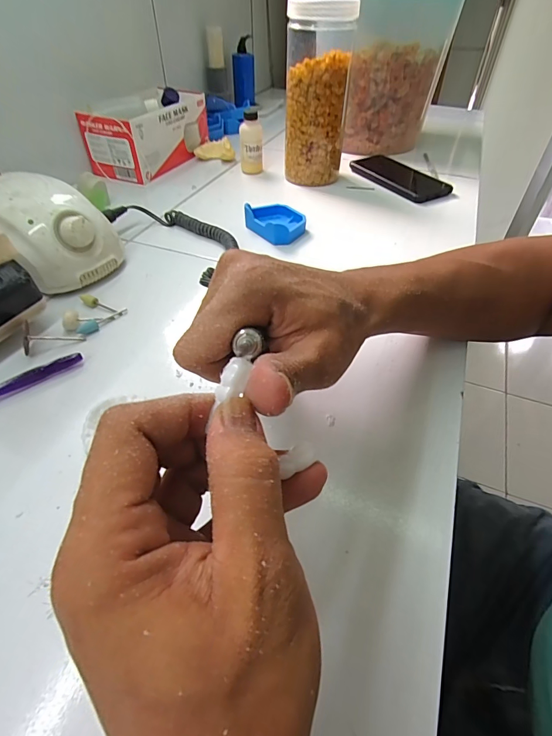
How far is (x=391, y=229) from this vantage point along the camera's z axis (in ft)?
1.721

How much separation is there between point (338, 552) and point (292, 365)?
12.3 centimetres

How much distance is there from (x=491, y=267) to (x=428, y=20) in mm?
559

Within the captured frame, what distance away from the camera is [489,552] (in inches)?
16.59

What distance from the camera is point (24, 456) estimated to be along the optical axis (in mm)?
261

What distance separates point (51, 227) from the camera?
1.183ft

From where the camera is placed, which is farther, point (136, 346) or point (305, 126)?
point (305, 126)

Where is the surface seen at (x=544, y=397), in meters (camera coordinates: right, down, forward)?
(0.932, 0.103, 1.306)

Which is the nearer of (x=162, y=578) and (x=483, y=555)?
(x=162, y=578)

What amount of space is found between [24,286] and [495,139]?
4.916 ft

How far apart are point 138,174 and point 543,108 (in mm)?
1282

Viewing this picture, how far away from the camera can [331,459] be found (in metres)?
0.251

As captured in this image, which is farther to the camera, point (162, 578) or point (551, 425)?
point (551, 425)

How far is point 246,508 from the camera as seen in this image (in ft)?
0.391

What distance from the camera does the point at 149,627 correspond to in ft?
0.332

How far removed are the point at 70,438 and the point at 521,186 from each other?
1.606 metres

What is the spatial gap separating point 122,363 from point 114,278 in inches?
5.27

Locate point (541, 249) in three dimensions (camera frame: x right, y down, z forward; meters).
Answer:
(0.223, -0.100, 0.316)

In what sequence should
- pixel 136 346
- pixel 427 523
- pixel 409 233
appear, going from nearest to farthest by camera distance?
1. pixel 427 523
2. pixel 136 346
3. pixel 409 233

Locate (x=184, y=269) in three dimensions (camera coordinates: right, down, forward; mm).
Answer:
(-104, -112, 426)

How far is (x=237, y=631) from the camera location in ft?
0.345

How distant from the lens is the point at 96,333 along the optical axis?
1.141ft

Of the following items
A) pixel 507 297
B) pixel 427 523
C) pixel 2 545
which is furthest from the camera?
pixel 507 297
